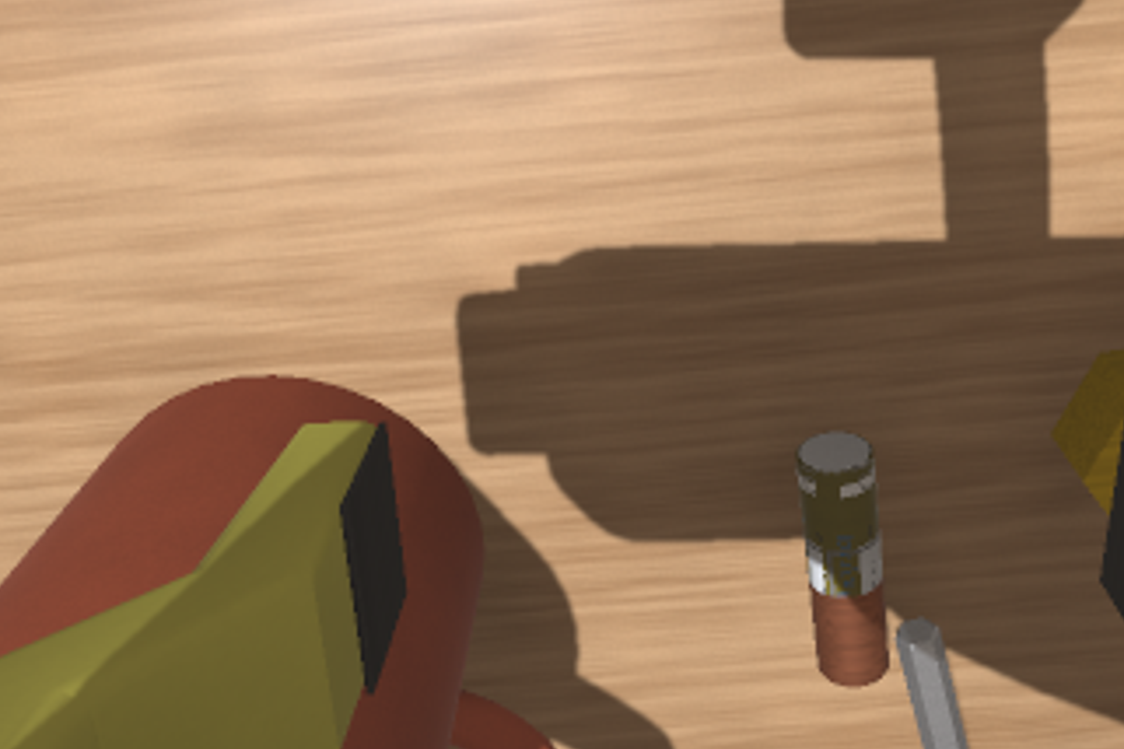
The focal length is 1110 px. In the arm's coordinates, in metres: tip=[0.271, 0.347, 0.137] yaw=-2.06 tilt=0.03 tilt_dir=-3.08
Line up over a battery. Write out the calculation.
Battery: at (845, 558)
Going straight down, the gripper lands at: (707, 241)
Offset right in the picture ~ 0.024 m
Offset up in the picture ~ -0.058 m
Picture right, in the arm's axes = (cos(yaw), sin(yaw)) = (cos(-2.06), sin(-2.06)) = (-0.470, -0.883)
Picture up, in the arm's axes = (-sin(yaw), cos(yaw)) = (0.883, -0.470)
Move = offset right * picture right + offset up * picture up = 0.024 * (-0.470, -0.883) + (-0.058) * (0.883, -0.470) = (-0.062, 0.006) m
New position = tip + move = (0.271, 0.347) + (-0.062, 0.006) = (0.209, 0.353) m
Length of the move = sqrt((-0.062)**2 + 0.006**2) = 0.062 m
Already lined up (within 0.02 m)? 0.062 >= 0.02, so no
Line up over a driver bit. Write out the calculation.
Driver bit: at (940, 729)
Going straight down, the gripper lands at: (707, 241)
Offset right in the picture ~ 0.047 m
Offset up in the picture ~ -0.106 m
Picture right, in the arm's axes = (cos(yaw), sin(yaw)) = (cos(-2.06), sin(-2.06)) = (-0.470, -0.883)
Picture up, in the arm's axes = (-sin(yaw), cos(yaw)) = (0.883, -0.470)
Move = offset right * picture right + offset up * picture up = 0.047 * (-0.470, -0.883) + (-0.106) * (0.883, -0.470) = (-0.116, 0.008) m
New position = tip + move = (0.271, 0.347) + (-0.116, 0.008) = (0.155, 0.355) m
Length of the move = sqrt((-0.116)**2 + 0.008**2) = 0.116 m
Already lined up (within 0.02 m)? 0.116 >= 0.02, so no
